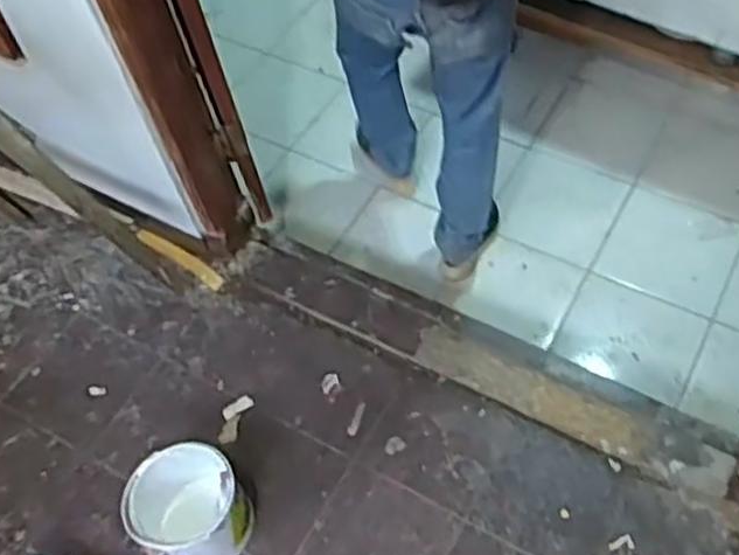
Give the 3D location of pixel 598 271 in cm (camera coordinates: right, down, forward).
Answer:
(56.6, -1.5, 200.2)

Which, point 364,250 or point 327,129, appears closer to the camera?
point 364,250

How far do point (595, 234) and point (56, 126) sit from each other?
1302 mm

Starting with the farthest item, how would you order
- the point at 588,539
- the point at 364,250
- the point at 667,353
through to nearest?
the point at 364,250, the point at 667,353, the point at 588,539

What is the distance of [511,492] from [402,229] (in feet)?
2.44

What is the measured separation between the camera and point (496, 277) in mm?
2028

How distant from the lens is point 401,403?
5.742 ft

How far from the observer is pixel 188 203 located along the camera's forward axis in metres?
1.83

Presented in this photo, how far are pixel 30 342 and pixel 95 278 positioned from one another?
20.2 centimetres

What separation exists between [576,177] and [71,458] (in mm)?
1399

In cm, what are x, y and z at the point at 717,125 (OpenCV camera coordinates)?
(93.9, -40.9, 214.0)

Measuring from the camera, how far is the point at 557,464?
1.62 meters

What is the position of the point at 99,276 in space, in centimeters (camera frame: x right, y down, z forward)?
(-64.7, -0.7, 204.1)

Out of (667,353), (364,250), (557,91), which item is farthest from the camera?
(557,91)

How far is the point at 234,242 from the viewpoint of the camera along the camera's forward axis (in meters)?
1.96

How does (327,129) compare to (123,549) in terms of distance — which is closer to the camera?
(123,549)

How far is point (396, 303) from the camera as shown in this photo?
187.1 centimetres

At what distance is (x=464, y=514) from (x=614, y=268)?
0.75 m

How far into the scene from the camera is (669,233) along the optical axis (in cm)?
204.2

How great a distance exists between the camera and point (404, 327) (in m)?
1.84

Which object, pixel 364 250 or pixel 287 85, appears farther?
pixel 287 85

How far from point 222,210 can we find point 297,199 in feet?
1.17

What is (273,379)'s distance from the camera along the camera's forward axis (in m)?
1.83
